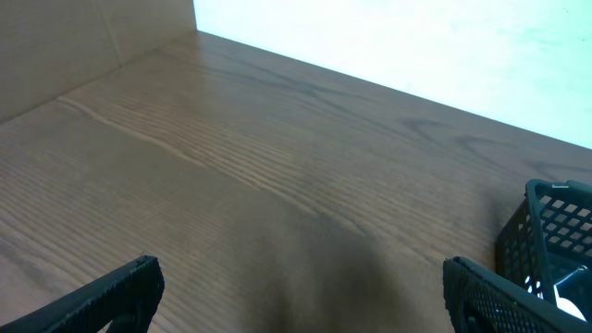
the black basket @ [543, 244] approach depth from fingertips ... 5in
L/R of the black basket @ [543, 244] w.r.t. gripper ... right
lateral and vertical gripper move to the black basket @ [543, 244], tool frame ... right 8in; down 4in
